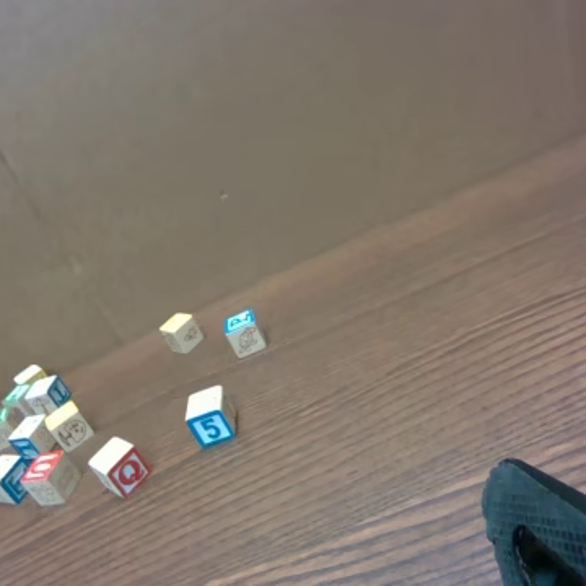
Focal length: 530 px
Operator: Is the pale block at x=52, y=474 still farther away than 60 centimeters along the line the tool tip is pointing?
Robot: nope
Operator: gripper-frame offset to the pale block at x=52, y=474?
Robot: Measured from the fingertips in the tool frame, the pale block at x=52, y=474 lies 5.8 inches to the left, 9.4 inches down and 9.9 inches forward.
